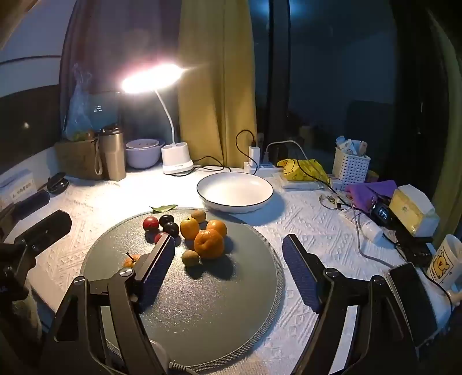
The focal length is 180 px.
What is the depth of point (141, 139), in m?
0.602
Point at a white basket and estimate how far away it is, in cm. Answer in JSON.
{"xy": [350, 168], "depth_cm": 42.9}
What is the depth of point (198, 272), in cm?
22.7
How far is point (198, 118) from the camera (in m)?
0.534
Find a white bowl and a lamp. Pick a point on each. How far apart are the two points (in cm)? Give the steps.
White bowl: at (227, 191), depth: about 44.1 cm
Lamp: at (162, 76), depth: about 36.4 cm
Gap in the image plane: about 33.6 cm
Depth gap = 44.1 - 36.4 = 7.7 cm
Distance = sqrt(gap in the image plane^2 + depth gap^2) = sqrt(33.6^2 + 7.7^2) = 34.5 cm
